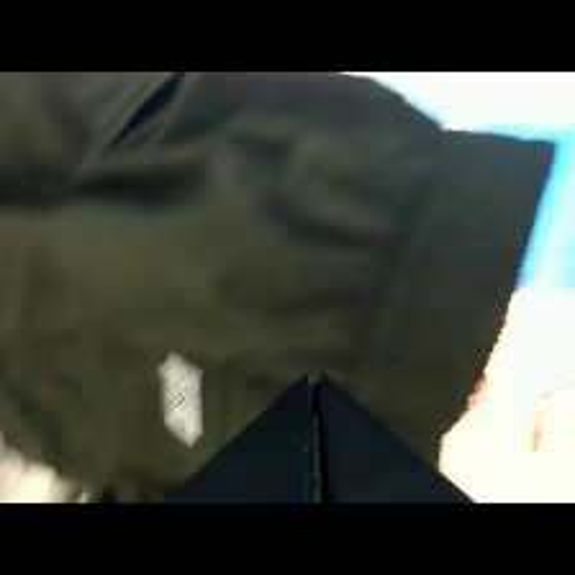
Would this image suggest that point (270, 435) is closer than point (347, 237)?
Yes

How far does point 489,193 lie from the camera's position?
280 millimetres

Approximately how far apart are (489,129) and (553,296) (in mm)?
83

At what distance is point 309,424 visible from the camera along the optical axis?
130 mm

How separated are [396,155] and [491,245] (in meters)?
0.07

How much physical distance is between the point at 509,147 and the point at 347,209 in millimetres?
82

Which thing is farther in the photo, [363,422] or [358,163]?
[358,163]

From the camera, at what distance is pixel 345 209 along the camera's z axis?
315mm

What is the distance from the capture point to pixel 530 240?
274mm

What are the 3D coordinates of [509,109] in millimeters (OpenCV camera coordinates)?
(118, -96, 270)

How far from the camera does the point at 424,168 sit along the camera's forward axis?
0.29 meters

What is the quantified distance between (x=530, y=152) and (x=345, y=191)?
0.293ft

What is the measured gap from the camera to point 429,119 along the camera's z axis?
28.9 cm

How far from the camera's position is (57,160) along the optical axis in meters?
0.40

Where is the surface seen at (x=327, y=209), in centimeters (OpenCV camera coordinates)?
(4.1, -5.9, 31.9)

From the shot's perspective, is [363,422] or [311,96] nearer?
[363,422]

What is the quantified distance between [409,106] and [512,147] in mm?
54

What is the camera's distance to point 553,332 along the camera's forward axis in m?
0.28

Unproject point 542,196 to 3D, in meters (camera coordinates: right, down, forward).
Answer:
(0.133, -0.055, 0.268)

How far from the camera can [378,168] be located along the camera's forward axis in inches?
12.02

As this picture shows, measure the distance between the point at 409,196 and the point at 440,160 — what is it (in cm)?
2.2
